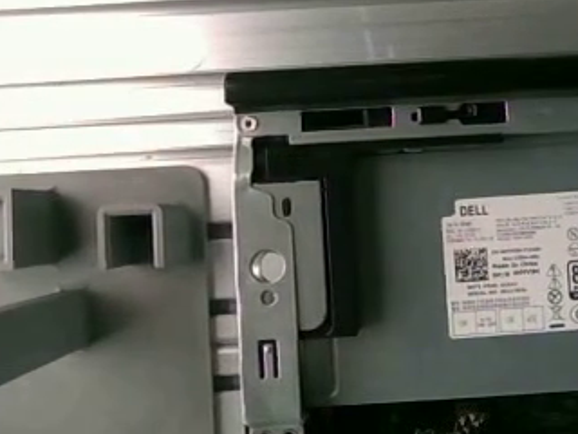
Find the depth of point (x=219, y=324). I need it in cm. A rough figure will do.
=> Roughly 39 centimetres.
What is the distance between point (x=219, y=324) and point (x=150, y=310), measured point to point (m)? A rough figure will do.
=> Best guess: 0.04 metres.
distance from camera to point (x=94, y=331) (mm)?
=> Close to 390 millimetres.
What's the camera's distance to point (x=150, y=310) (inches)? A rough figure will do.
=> Point (x=150, y=310) sits about 15 inches away.
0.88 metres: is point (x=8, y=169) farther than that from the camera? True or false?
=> False
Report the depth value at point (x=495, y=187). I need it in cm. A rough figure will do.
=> Its depth is about 21 centimetres.
